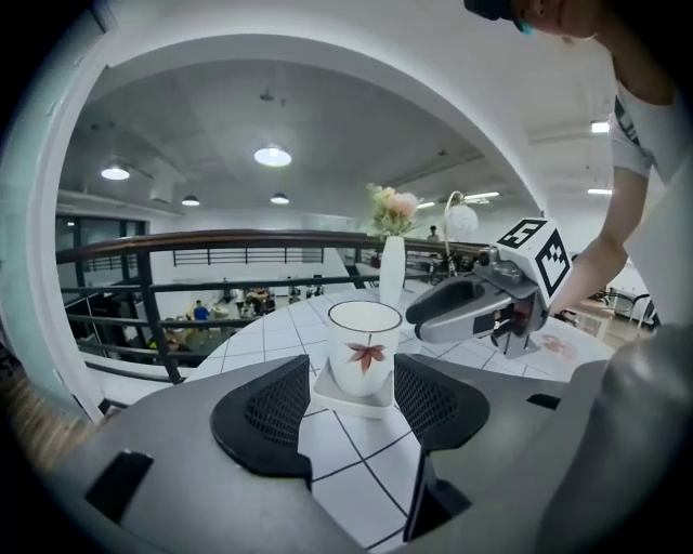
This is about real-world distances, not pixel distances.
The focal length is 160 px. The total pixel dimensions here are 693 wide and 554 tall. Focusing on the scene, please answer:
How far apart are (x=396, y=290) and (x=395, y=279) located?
34mm

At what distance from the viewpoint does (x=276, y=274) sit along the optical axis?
5.950 m

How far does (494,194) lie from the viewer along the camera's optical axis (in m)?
3.704

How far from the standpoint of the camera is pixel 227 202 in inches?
167.59

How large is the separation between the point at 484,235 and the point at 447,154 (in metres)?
3.681

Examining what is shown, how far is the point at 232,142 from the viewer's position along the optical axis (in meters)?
2.372

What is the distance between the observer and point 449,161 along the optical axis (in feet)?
9.935

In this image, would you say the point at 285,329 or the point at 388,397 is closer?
the point at 388,397

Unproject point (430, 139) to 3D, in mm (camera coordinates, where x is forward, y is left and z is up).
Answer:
(2406, -1507, 2620)

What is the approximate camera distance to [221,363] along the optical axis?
7.59 inches

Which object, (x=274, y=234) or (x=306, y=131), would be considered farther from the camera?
(x=306, y=131)

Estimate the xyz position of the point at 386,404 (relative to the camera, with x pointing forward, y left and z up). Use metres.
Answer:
(0.148, -0.037, -0.138)

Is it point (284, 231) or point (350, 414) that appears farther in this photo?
point (284, 231)

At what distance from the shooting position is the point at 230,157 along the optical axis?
287.1cm

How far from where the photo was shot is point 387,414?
5.55 inches

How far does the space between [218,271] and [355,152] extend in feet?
19.020

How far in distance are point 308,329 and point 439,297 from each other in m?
0.256
